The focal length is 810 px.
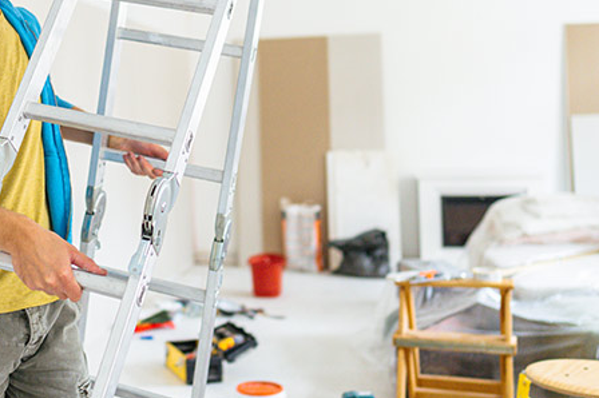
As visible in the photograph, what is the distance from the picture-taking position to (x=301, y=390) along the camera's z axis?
3.88 meters

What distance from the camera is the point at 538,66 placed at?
708 cm

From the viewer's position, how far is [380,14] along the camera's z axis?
717 cm

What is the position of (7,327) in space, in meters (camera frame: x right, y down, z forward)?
(-0.55, 0.24, 1.49)

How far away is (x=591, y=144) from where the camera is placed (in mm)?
6948

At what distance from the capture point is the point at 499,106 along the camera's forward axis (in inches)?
280

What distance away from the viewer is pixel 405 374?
11.0 ft

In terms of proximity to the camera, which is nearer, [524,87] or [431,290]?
[431,290]

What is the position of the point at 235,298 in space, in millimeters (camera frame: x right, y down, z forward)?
(-472, 731, 5941)

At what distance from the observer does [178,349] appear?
4077 mm

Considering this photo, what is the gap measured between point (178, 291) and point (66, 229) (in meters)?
0.34

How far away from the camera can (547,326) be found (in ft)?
11.3

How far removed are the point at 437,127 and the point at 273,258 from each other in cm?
208

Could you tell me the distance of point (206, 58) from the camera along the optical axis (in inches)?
53.3

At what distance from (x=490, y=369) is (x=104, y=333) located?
91.9 inches

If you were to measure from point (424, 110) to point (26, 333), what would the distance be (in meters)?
5.98

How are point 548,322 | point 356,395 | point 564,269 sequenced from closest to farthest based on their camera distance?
point 356,395 < point 548,322 < point 564,269

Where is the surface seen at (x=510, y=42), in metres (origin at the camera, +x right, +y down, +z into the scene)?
(1.79, -1.35, 7.10)

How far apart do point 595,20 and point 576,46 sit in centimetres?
27

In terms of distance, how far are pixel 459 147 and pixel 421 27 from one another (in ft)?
3.60

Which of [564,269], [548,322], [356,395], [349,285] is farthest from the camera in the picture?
[349,285]

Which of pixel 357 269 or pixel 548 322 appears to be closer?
pixel 548 322
